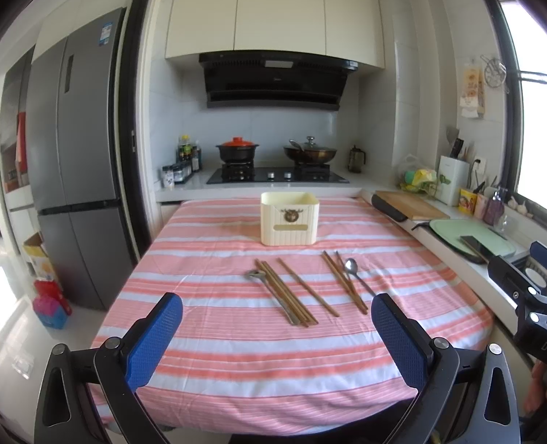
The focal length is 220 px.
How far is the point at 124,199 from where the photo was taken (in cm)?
89.3

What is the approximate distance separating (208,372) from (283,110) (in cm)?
151.6

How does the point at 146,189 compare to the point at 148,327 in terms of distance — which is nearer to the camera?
the point at 148,327

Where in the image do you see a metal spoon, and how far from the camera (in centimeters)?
(258, 273), 51.2 centimeters

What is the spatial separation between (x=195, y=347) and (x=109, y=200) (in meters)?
0.949

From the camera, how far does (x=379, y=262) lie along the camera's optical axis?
1.817ft

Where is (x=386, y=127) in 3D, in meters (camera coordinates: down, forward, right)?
(-0.563, 1.120, 0.657)

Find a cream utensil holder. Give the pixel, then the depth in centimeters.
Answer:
(289,218), 60.4 centimeters

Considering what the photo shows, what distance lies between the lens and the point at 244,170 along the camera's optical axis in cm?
122.9

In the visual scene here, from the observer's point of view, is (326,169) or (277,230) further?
(326,169)

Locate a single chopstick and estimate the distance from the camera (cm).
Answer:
[307,286], 47.0 cm

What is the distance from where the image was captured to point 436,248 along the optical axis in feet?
1.789

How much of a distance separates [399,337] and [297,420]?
255mm

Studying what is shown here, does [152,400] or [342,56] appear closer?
[152,400]

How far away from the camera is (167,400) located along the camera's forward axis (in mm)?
213

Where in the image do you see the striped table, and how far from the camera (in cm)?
[241, 353], 30.6 cm

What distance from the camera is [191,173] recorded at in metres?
1.311

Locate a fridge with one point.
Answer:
(74, 172)

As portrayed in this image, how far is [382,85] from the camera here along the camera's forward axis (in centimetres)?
106.6

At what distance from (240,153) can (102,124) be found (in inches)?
29.77

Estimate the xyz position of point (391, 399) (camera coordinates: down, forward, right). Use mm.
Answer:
(259, 216, 172)

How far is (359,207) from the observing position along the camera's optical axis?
957mm
